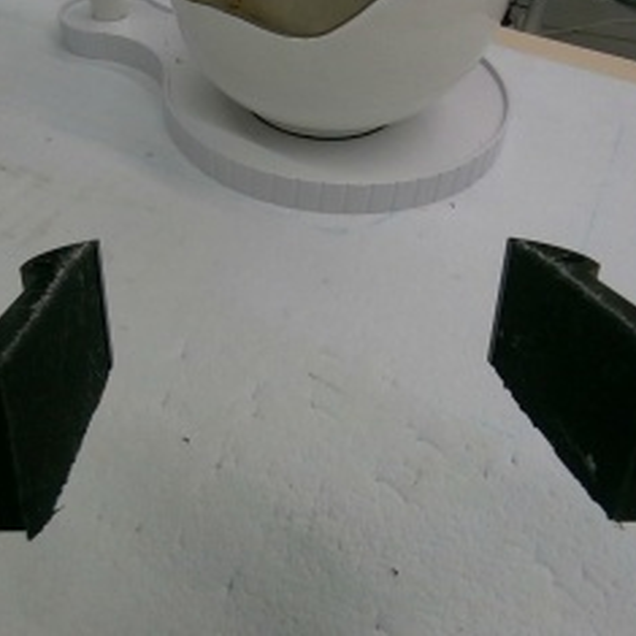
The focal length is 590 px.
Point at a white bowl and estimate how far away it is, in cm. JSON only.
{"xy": [331, 85], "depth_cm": 21.5}
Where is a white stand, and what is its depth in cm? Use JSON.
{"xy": [391, 169], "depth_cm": 24.3}
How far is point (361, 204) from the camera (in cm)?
24.1
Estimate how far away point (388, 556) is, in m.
0.154
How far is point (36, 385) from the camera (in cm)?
8.1
